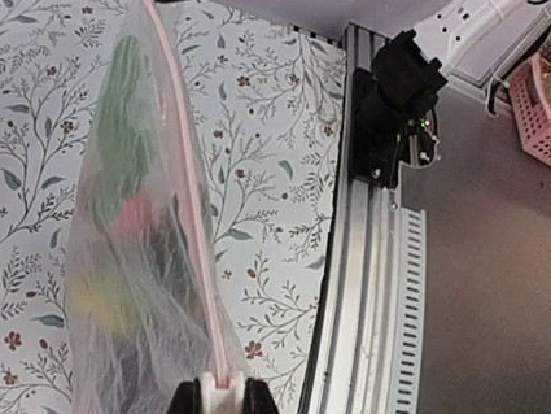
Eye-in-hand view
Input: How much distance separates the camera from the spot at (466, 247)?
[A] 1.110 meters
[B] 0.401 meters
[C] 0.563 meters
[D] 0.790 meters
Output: C
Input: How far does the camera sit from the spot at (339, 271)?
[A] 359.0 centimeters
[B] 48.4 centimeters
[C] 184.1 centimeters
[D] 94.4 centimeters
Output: B
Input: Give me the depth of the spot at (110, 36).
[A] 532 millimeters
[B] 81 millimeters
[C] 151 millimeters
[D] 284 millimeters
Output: A
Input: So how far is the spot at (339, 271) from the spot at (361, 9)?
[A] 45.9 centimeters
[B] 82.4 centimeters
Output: A
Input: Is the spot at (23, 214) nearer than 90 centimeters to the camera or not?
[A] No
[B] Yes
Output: B
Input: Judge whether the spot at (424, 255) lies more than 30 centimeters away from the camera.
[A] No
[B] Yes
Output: B
